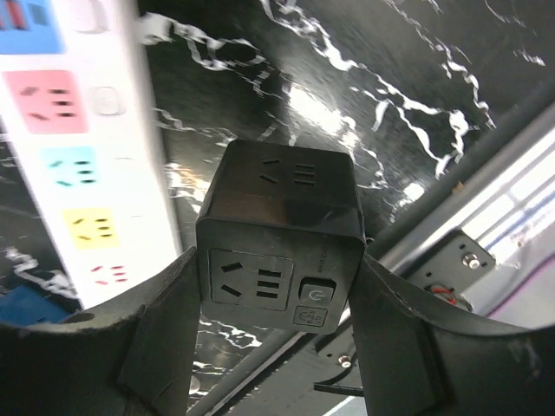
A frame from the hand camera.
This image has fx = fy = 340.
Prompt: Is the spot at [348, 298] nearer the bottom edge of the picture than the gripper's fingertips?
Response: Yes.

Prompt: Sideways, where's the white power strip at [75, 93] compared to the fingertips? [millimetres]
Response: Just about 109 millimetres left.

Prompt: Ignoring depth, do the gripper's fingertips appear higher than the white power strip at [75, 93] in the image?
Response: No.

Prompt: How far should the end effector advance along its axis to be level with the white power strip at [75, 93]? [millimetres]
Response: Around 85 millimetres to go.

